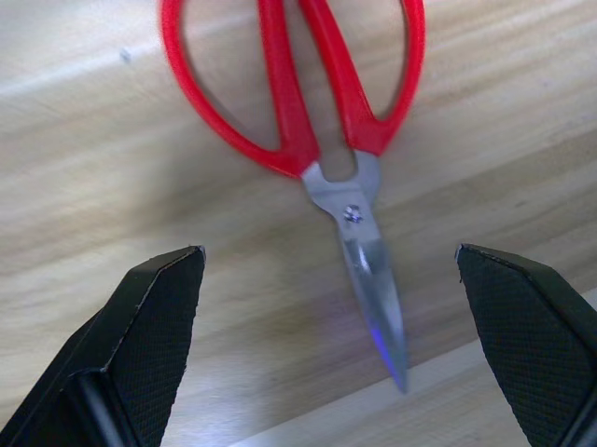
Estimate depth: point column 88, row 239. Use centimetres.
12.3
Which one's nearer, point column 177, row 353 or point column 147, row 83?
point column 177, row 353
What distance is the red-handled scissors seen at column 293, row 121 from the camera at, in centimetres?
13.1
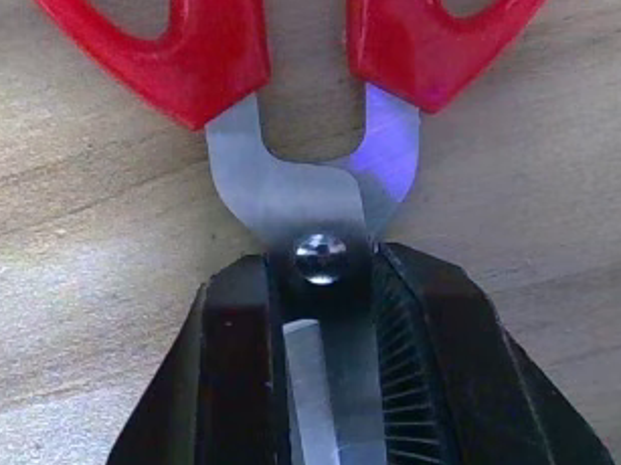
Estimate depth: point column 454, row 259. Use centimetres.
10.9
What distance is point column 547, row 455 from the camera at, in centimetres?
6.7
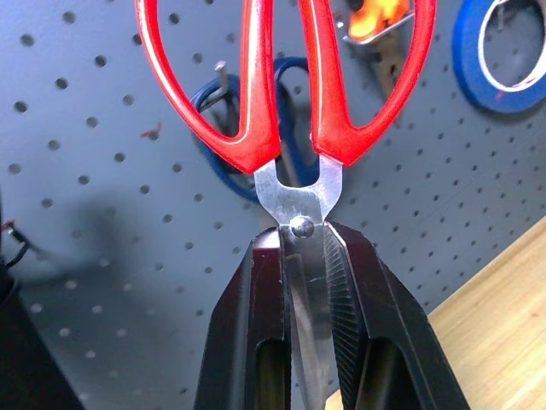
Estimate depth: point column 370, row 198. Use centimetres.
28.5
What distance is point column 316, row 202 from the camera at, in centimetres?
9.9
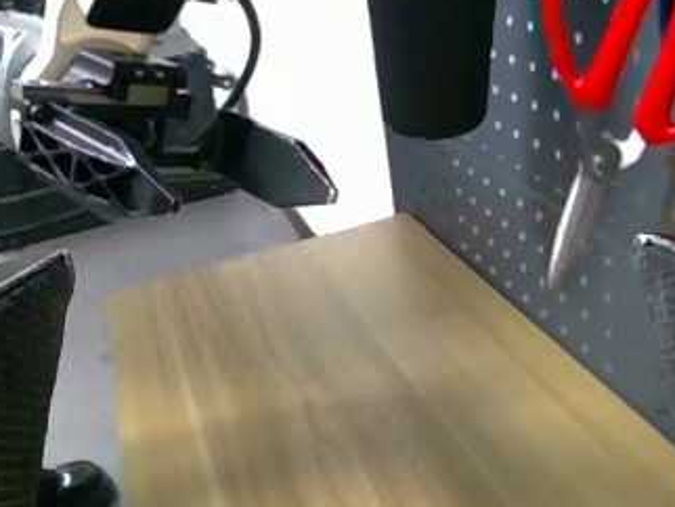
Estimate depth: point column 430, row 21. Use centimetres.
42.1
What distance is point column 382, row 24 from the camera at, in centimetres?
43.8
